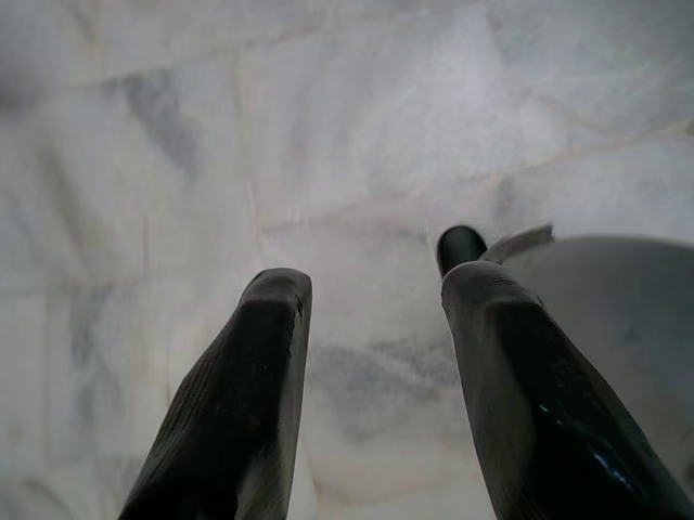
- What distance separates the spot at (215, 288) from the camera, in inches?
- I'd say 27.0 in.
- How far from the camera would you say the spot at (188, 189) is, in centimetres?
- Maybe 68.4 cm.
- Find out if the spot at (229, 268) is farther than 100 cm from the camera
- No.
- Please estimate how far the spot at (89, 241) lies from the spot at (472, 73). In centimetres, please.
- Best guess: 64.8 cm.
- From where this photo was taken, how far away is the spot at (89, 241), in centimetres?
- 72.3 cm.
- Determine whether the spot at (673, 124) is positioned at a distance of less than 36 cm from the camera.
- No.
